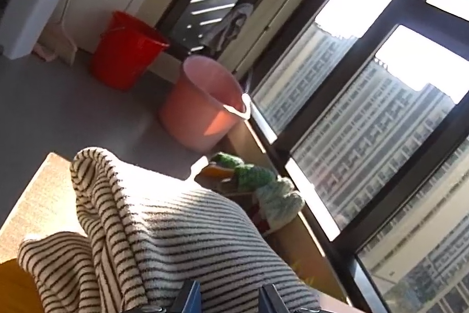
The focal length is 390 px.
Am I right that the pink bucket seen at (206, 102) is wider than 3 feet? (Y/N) N
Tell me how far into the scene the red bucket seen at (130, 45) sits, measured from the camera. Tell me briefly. Roughly 5.7 feet from the viewpoint.
